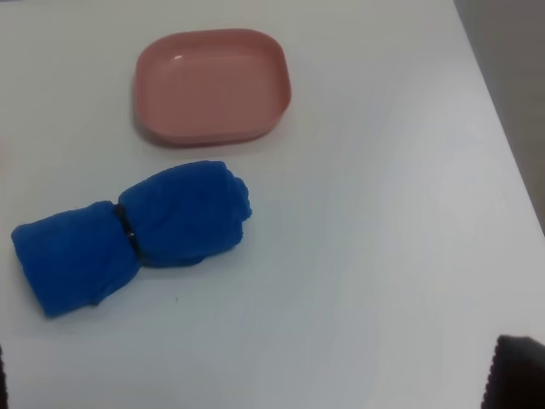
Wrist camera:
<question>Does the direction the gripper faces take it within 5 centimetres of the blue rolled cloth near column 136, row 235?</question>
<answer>no</answer>
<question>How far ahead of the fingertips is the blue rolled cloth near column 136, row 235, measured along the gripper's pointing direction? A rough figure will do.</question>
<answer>27 centimetres</answer>
